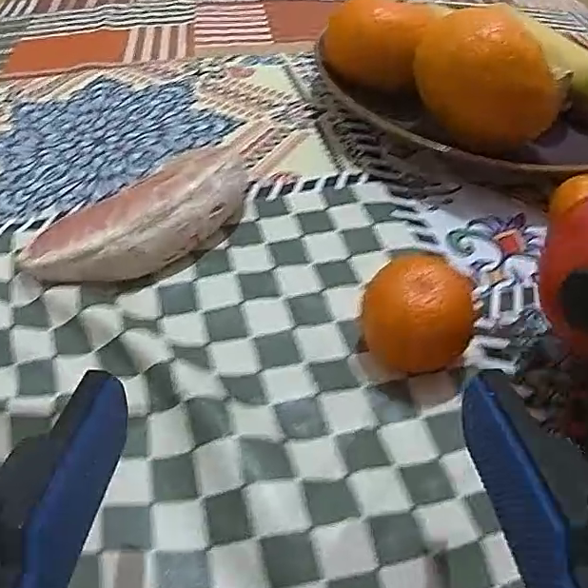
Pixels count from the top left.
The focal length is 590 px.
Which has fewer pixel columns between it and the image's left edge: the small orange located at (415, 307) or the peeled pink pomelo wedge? The peeled pink pomelo wedge
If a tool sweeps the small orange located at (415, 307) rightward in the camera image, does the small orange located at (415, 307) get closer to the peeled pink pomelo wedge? No
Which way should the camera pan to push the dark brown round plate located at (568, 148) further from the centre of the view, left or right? Left
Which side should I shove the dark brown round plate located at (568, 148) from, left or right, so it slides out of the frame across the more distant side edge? Right
